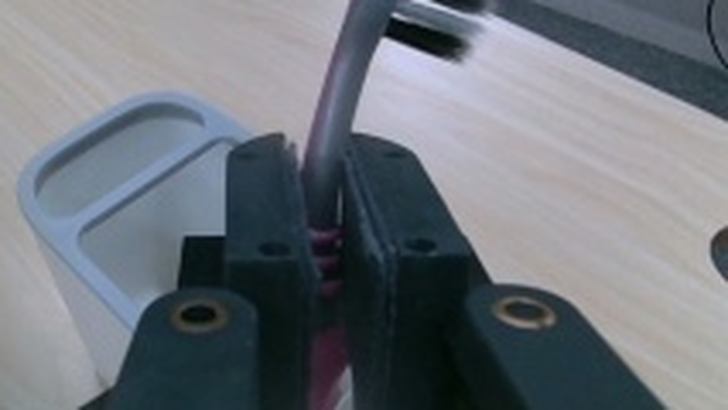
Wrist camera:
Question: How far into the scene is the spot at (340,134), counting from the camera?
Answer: 10.3 cm.

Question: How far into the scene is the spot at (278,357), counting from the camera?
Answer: 8.1 cm.

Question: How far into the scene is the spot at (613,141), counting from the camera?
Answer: 43.5 cm.

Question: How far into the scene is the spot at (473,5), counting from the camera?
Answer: 10.0 cm.

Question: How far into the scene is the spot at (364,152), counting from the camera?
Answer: 10.7 cm.

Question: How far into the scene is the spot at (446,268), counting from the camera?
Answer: 8.0 cm.

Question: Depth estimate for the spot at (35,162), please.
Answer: 24.5 cm.

